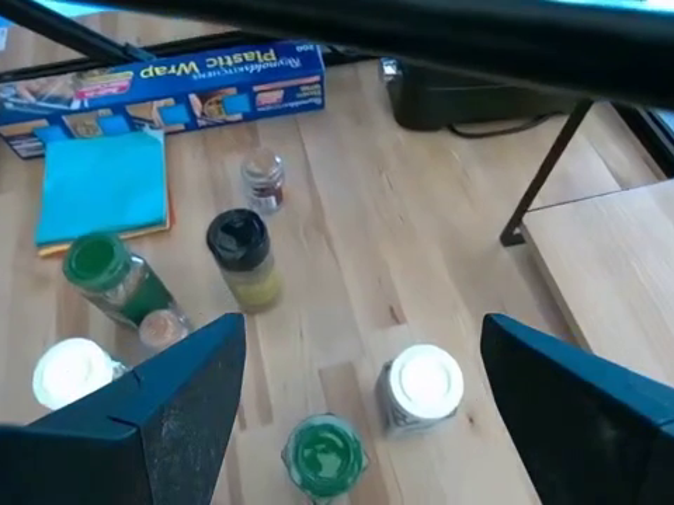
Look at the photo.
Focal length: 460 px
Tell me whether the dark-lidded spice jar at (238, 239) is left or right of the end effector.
left
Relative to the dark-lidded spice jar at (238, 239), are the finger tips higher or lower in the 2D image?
lower
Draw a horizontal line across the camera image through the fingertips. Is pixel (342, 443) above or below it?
below
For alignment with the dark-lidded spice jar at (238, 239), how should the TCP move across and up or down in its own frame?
7.2 centimeters to the left and 4.8 centimeters down
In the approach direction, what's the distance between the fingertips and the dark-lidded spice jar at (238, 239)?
21.2 centimeters
